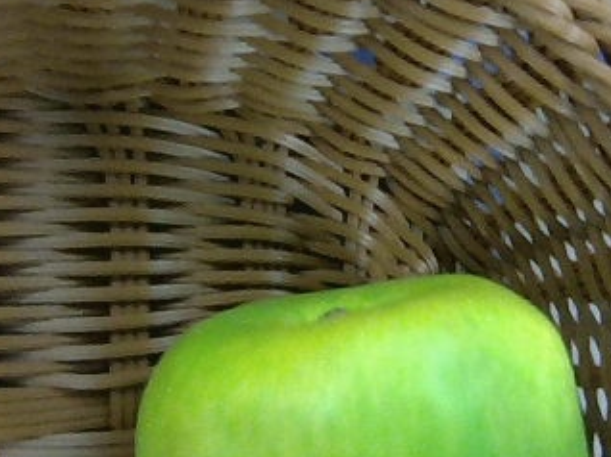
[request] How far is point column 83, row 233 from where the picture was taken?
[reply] About 0.20 m
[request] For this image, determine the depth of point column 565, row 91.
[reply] About 0.17 m
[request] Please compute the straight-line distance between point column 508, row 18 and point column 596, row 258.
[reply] About 0.06 m
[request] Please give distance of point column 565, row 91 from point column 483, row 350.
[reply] About 0.05 m
